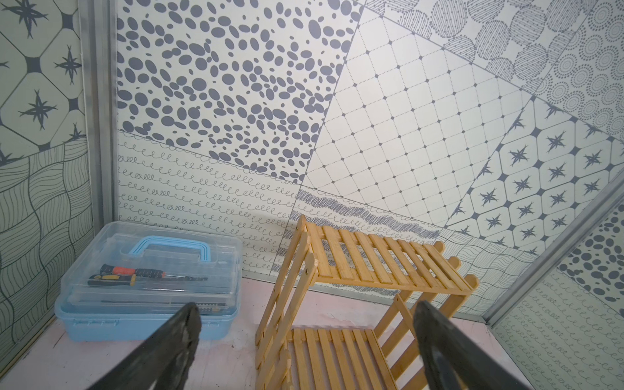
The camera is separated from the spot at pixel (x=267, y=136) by 458 millimeters.
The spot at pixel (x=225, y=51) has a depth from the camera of 384 millimeters.
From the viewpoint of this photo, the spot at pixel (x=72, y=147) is 368 millimeters away.
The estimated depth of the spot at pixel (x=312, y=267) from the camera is 268 millimeters.
